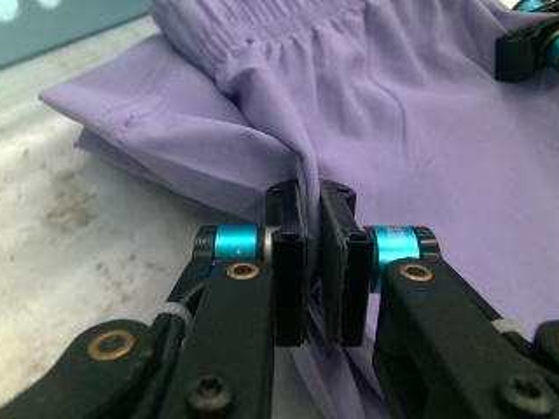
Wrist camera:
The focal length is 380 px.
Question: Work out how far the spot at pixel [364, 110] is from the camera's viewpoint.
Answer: about 14.4 cm

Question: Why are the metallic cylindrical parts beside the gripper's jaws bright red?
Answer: They are not red; they are turquoise blue.

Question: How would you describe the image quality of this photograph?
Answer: The image is somewhat soft and grainy, with brighter light falling on the left side.

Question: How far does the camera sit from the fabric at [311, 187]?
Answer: about 10.0 cm

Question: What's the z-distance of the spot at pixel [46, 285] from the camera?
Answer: about 9.8 cm

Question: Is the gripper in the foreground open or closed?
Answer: Closed, pinching the cloth

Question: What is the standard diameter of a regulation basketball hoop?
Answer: 18 inches (about 46 cm)

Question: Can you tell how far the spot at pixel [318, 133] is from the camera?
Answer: about 13.3 cm

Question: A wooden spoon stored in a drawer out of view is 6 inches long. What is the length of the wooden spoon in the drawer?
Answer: 6 inches

